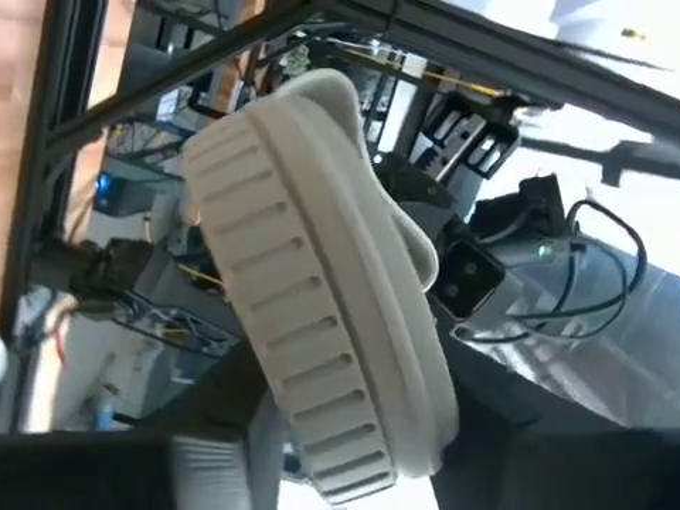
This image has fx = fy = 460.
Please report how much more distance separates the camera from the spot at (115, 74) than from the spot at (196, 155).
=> 489 millimeters
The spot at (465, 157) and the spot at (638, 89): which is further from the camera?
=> the spot at (638, 89)
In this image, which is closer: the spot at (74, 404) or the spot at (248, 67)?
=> the spot at (248, 67)
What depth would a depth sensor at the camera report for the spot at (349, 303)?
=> 69 millimeters
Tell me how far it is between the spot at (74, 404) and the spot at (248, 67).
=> 3207 millimeters
